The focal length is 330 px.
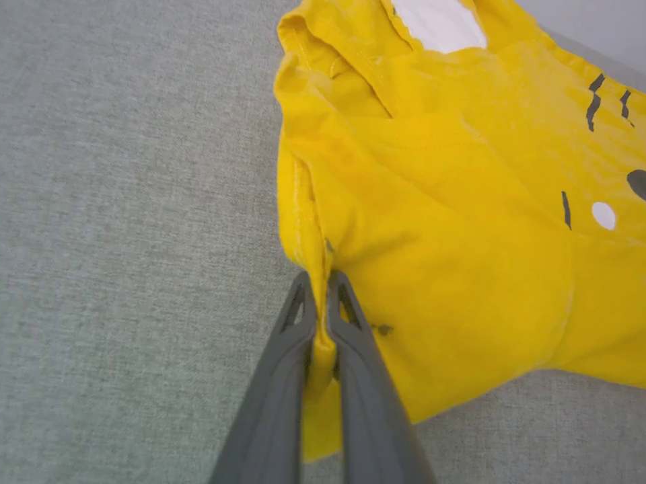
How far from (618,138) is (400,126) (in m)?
0.17

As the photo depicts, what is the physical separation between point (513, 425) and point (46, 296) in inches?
7.22

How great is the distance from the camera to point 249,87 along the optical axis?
0.519 ft

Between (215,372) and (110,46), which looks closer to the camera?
(215,372)

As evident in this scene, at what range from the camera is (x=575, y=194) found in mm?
176

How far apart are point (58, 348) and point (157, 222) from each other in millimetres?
51

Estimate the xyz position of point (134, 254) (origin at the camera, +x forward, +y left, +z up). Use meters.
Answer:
(0.122, 0.068, -0.004)

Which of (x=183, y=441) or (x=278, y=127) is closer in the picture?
(x=183, y=441)

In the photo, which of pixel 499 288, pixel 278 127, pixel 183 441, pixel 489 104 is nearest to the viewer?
pixel 183 441

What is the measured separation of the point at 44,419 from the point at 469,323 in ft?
0.47

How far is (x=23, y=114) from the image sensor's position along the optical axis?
0.428ft

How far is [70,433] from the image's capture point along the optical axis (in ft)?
0.34

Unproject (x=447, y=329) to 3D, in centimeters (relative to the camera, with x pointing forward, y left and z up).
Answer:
(12.3, -4.6, -3.3)

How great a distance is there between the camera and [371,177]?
0.12m

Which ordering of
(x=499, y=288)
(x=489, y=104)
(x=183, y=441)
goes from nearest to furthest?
(x=183, y=441)
(x=499, y=288)
(x=489, y=104)

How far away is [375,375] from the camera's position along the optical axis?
67mm

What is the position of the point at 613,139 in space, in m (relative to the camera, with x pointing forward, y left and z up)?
(0.211, -0.195, 0.069)

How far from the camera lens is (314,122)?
121 millimetres

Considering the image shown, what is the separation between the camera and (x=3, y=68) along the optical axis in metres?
0.14

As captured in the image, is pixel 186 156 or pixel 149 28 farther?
pixel 149 28

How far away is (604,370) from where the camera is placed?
0.15 metres

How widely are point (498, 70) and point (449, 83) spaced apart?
4.4 centimetres

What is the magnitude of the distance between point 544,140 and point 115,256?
0.732ft
